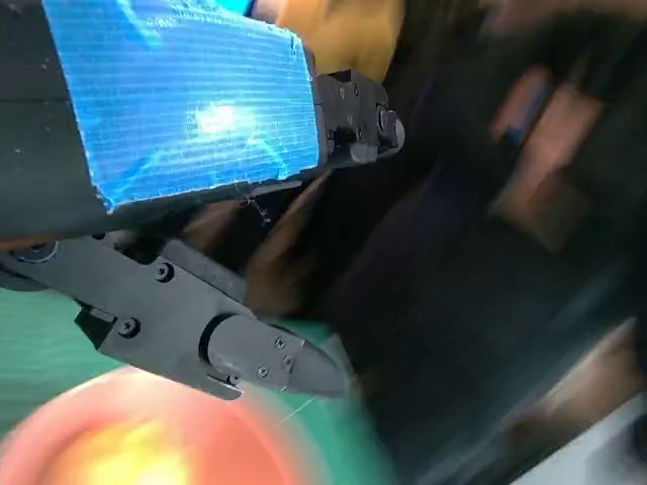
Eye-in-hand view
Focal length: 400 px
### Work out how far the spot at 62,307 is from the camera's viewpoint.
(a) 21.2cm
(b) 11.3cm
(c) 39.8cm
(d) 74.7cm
c

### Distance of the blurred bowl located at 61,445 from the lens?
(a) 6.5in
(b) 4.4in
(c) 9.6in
c

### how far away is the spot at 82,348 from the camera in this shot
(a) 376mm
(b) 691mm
a

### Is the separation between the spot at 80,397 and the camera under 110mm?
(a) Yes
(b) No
b

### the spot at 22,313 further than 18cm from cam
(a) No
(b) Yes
b

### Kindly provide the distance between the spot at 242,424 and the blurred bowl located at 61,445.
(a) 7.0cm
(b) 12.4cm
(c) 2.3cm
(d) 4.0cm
b

